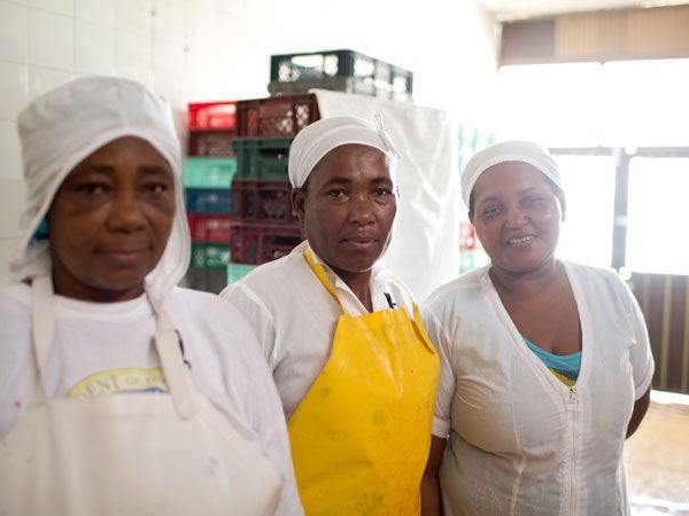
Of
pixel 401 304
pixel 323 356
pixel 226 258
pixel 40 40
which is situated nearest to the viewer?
pixel 323 356

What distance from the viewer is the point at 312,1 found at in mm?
4279

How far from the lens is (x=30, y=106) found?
862 mm

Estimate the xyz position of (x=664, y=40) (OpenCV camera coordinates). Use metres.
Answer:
(2.86, -1.95, 5.83)

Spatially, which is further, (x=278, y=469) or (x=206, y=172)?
(x=206, y=172)

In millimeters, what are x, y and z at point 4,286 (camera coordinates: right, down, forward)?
(-464, 38, 894)

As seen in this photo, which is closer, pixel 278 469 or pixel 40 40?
pixel 278 469

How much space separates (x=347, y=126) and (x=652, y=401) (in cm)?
498

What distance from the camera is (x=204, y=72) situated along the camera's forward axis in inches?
140

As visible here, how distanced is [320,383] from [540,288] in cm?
67

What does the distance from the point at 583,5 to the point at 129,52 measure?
14.8ft

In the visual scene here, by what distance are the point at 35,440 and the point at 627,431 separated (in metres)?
1.48

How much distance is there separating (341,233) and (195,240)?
227 cm

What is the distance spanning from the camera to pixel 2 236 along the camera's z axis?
261 cm

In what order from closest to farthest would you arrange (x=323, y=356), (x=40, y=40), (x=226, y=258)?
1. (x=323, y=356)
2. (x=40, y=40)
3. (x=226, y=258)

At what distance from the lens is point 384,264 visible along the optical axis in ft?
9.97

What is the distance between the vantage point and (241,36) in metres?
3.79

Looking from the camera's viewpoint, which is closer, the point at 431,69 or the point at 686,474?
the point at 686,474

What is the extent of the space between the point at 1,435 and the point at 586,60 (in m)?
6.37

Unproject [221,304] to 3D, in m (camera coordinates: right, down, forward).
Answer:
(-0.21, 0.08, 1.09)

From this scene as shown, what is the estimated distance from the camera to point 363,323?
1.34 m

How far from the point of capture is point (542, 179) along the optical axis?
5.18 feet

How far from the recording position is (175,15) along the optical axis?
3.34 meters
